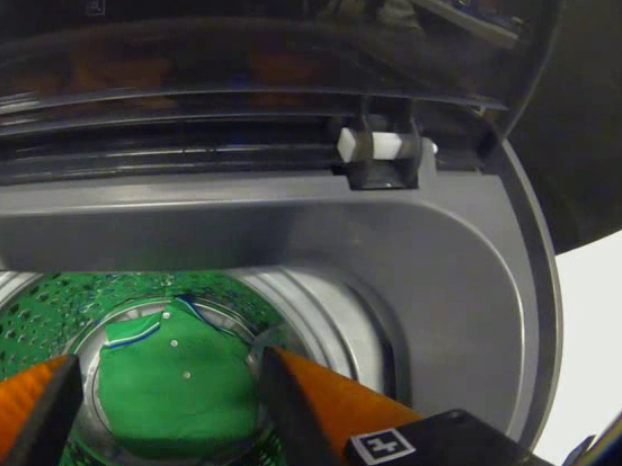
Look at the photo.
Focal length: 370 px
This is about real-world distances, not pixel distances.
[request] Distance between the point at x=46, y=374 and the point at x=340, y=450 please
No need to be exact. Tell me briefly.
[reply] 11 centimetres or so.
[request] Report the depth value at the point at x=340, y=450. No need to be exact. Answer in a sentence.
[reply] It's about 8 centimetres away.
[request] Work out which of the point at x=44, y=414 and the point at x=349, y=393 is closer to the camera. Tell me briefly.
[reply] The point at x=44, y=414.
